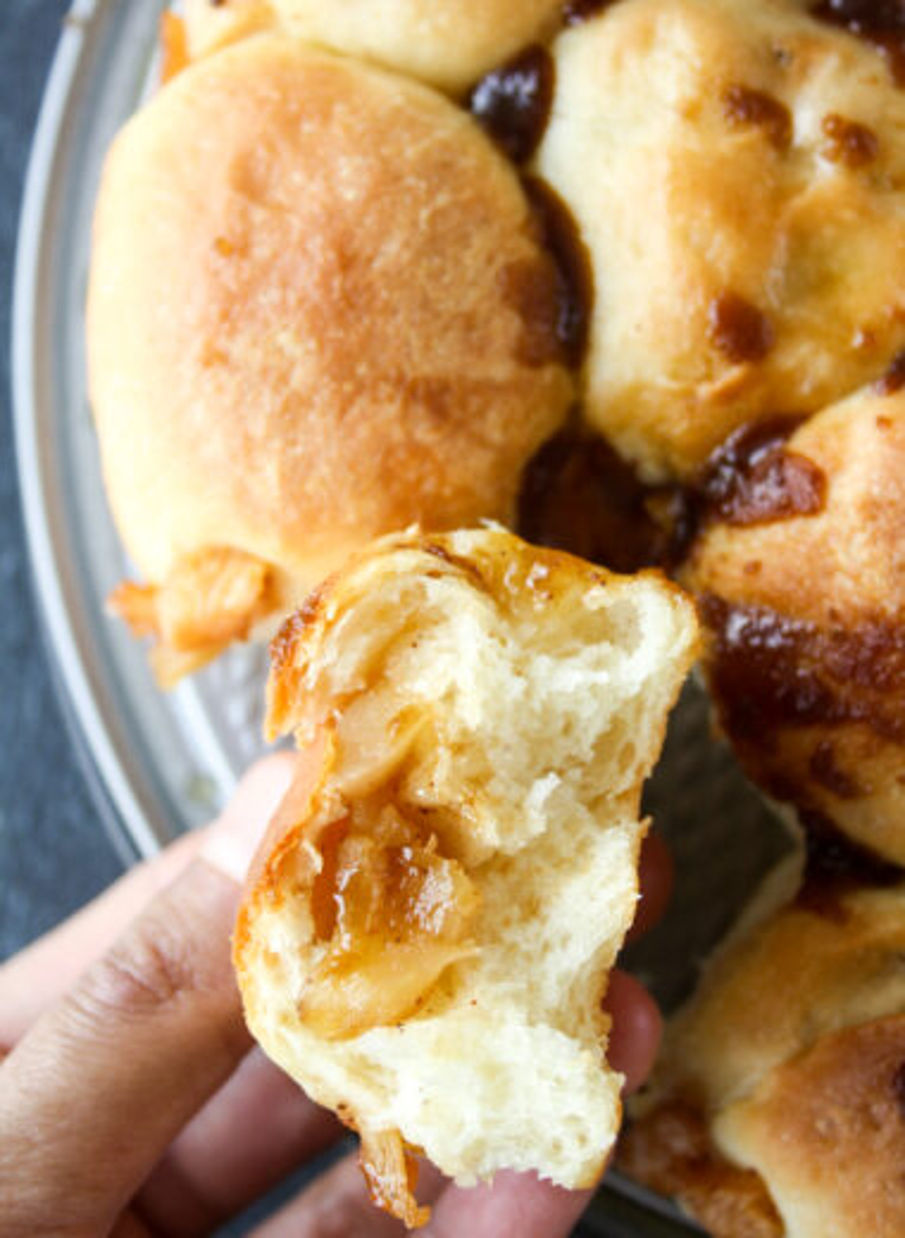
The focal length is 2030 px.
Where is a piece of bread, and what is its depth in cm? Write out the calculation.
Position in the image: (460, 848)
Endpoints: (417, 1220), (494, 529)
Size in the image = √((494 - 417)² + (1220 - 529)²) = 695 px
True size ≈ 8.3 cm
Depth = focal length · true size / size in the image = 2030 · 8.3 / 695 = 24.2 cm
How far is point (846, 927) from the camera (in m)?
0.286
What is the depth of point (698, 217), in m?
0.268
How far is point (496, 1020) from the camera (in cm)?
24.2
